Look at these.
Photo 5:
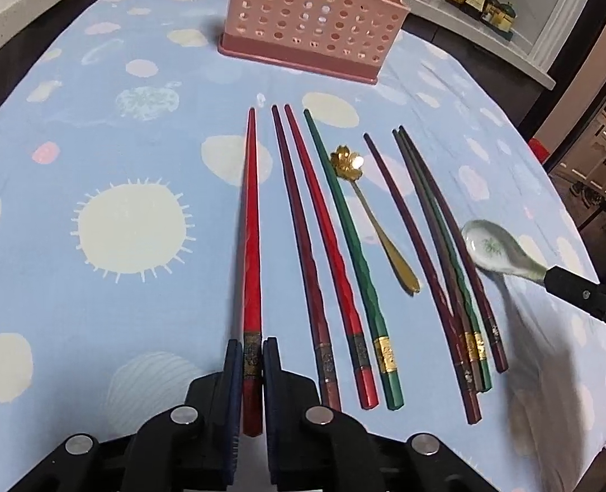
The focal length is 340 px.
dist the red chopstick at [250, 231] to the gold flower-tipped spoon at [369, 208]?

Roughly 0.092m

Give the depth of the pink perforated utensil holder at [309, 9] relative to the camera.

Roughly 0.279m

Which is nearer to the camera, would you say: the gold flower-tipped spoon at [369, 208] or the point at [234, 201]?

The point at [234, 201]

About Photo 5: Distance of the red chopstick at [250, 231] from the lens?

Roughly 0.187m

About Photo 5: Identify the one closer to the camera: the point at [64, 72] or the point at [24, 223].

The point at [24, 223]

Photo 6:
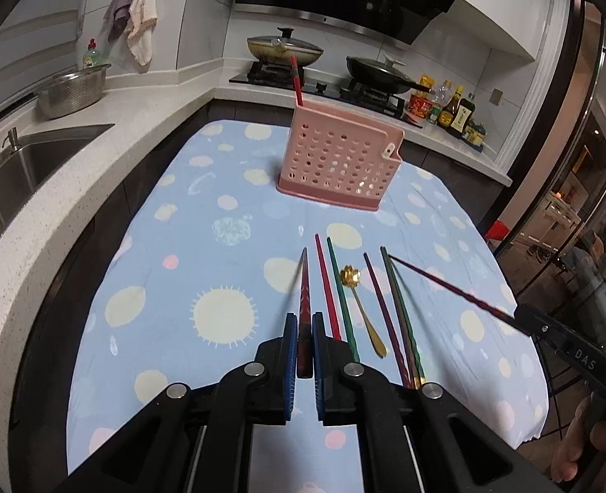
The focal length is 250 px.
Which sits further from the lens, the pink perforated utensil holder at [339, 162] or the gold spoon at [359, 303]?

The pink perforated utensil holder

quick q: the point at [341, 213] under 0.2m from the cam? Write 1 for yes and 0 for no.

0

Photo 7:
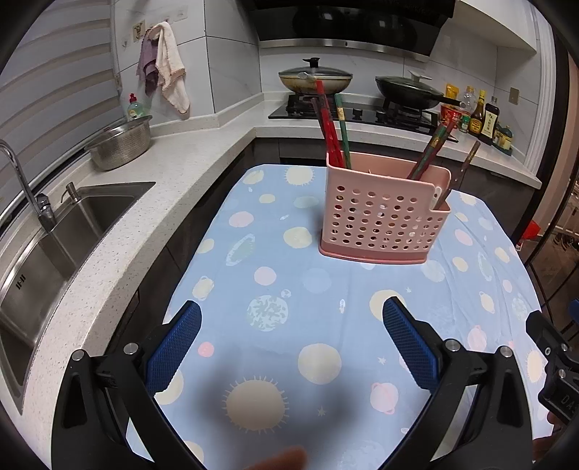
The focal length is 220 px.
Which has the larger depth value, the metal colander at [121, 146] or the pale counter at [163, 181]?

The metal colander

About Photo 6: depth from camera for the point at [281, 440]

Roughly 0.166m

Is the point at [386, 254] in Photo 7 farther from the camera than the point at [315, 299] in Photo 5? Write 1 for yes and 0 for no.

1

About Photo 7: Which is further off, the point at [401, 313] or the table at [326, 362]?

The table at [326, 362]

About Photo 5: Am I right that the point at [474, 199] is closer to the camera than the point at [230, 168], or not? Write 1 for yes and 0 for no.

0

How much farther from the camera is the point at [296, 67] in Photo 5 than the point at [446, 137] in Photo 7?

0.105m

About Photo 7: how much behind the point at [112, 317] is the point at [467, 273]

Roughly 0.082m

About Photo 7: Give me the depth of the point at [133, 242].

Roughly 0.281m

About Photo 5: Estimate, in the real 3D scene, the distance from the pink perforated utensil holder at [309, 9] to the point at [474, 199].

Roughly 0.239m

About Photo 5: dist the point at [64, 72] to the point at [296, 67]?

Roughly 0.231m

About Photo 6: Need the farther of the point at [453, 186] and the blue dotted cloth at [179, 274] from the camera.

The point at [453, 186]

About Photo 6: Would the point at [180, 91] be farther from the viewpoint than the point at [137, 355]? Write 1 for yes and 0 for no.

1

